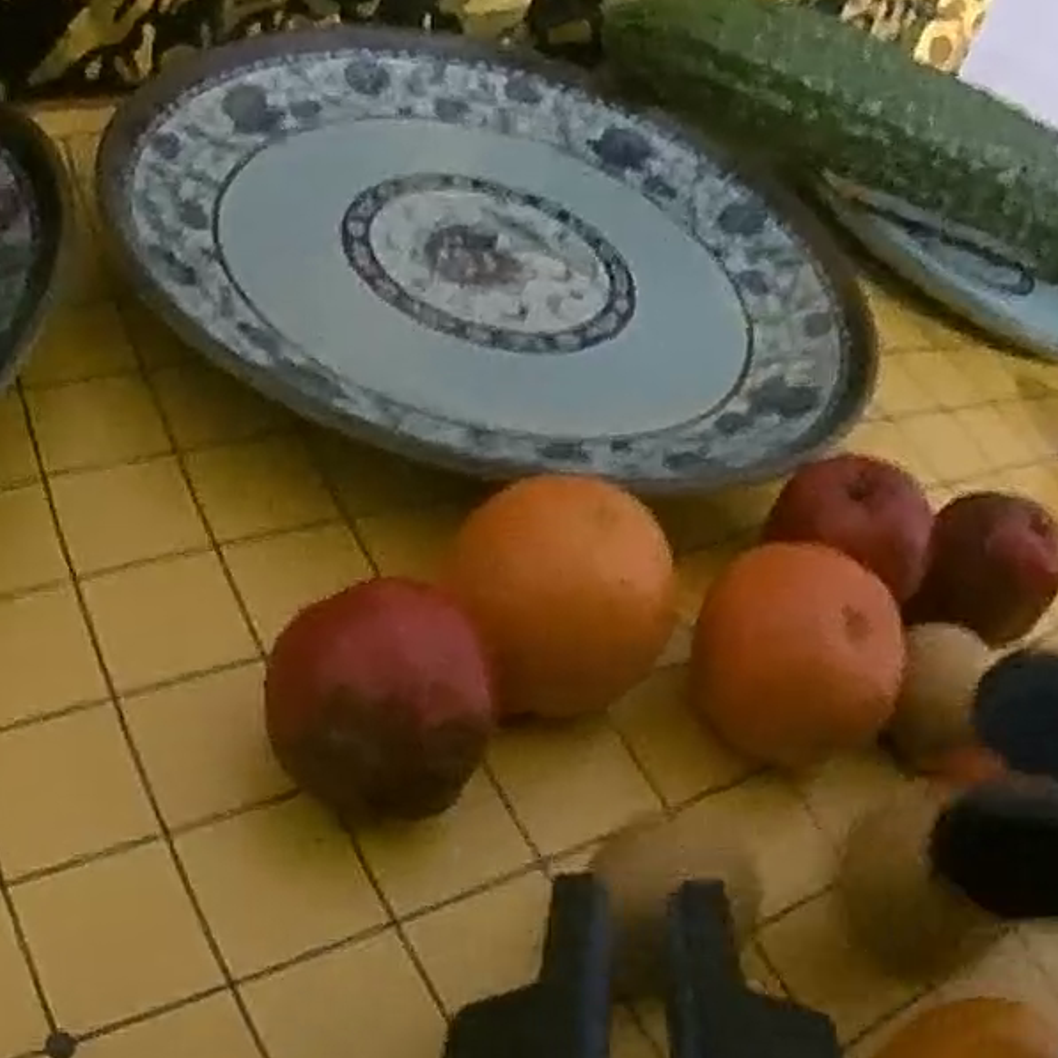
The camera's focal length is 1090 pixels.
In Hebrew reading order, which of the small orange located at (562,567) or the red apple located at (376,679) would be read first?
Options: the red apple | the small orange

the small orange

Which of the two gets the larger horizontal pixel coordinate, the small orange located at (562,567) or the red apple?
Options: the small orange | the red apple

the small orange

